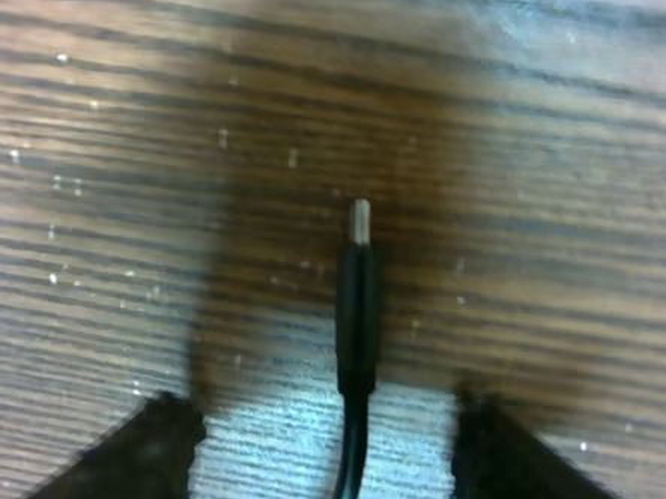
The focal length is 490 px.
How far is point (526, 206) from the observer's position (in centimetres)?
8.6

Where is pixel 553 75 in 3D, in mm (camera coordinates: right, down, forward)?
(36, -28, 79)

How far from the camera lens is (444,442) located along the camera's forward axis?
0.102m

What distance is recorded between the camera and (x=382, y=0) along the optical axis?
0.258 ft

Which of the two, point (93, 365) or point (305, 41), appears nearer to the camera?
point (305, 41)

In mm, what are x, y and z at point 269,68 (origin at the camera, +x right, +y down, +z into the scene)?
(-11, -31, 83)

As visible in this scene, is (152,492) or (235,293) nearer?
(152,492)

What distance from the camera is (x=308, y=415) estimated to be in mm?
104

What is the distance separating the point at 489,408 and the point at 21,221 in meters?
0.097

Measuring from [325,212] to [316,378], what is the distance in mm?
35

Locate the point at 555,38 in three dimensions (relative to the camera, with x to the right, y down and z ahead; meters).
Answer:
(0.036, -0.034, 0.077)

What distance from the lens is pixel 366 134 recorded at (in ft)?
0.279

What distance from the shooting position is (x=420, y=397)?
99 mm

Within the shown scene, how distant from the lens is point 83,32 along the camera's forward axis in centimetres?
8.5

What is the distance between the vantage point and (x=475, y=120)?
0.271ft

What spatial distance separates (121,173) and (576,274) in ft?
0.284

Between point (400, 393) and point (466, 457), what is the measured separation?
1.7 centimetres

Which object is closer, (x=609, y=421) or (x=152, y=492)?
(x=152, y=492)

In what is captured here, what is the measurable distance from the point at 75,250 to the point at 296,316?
47 millimetres

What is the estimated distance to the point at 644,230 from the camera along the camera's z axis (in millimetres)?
85
